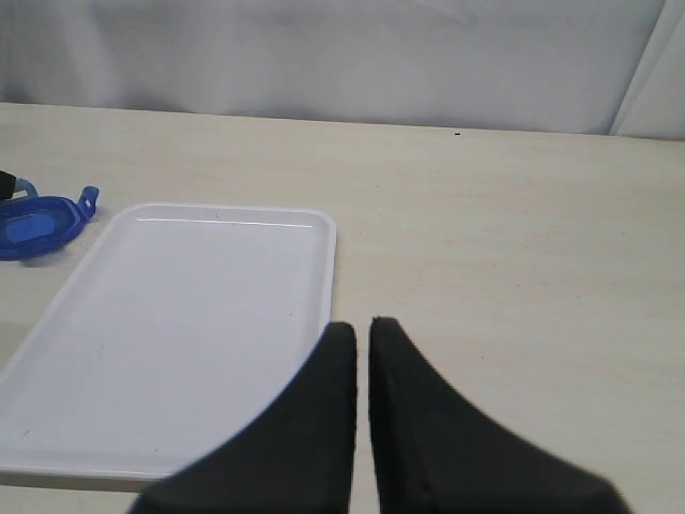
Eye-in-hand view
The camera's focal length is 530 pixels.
Depth of the tray at (182, 321) from the viewer? (Unit: cm)
=> approximately 40.5 cm
camera to the point at (361, 92) distance pls
(Unit: cm)
=> approximately 71.6 cm
How far apart are the tray at (182, 321) and the point at (401, 159) in real space, point to point? (Unit: cm)
=> approximately 35.3 cm
